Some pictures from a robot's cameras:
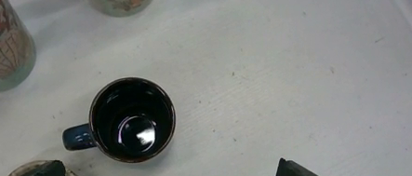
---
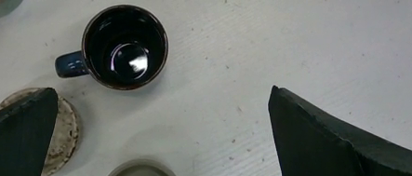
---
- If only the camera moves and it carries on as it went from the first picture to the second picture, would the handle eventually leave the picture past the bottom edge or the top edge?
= the top edge
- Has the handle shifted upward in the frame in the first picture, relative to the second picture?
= no
